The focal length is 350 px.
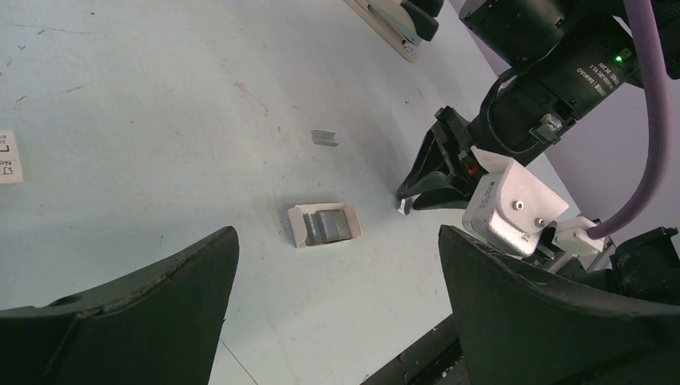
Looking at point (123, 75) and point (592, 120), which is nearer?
point (123, 75)

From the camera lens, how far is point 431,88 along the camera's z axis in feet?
1.713

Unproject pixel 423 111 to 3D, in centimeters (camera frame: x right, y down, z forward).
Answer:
(11.4, -11.5, 48.0)

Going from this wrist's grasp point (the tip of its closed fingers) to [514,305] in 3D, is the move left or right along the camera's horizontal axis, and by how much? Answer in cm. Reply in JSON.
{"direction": "right", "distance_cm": 4.5}

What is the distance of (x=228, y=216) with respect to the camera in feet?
0.823

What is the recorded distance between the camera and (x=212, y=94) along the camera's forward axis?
291 millimetres

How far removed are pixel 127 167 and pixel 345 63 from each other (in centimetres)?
28.3

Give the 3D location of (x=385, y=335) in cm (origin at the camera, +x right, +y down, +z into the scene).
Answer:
(3.6, 11.7, 28.2)

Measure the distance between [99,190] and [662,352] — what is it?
255 millimetres

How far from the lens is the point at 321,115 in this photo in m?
0.356

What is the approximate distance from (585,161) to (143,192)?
0.757 meters

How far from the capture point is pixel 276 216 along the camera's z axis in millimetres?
274

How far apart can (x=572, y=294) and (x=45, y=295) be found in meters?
0.229

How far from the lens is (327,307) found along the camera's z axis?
26.4cm

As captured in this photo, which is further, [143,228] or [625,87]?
[625,87]

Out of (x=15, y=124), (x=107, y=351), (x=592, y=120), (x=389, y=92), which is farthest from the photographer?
(x=592, y=120)

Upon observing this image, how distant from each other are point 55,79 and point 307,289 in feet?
0.730

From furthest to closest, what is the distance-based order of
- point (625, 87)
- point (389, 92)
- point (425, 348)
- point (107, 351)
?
1. point (625, 87)
2. point (389, 92)
3. point (425, 348)
4. point (107, 351)

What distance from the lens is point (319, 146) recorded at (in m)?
0.335

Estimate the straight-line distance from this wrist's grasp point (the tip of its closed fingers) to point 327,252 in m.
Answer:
0.141

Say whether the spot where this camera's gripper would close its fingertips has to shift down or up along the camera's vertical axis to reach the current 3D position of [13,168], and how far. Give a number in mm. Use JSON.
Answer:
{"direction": "up", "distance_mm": 31}

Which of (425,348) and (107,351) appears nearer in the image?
(107,351)

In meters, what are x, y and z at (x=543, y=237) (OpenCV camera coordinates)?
(0.121, 0.026, 0.206)

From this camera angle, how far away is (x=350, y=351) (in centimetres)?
25.8

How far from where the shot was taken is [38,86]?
21.7 cm

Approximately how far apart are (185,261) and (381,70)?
1.376ft

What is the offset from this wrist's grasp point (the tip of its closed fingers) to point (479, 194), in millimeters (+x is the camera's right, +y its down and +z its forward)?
(87, -17, 62)
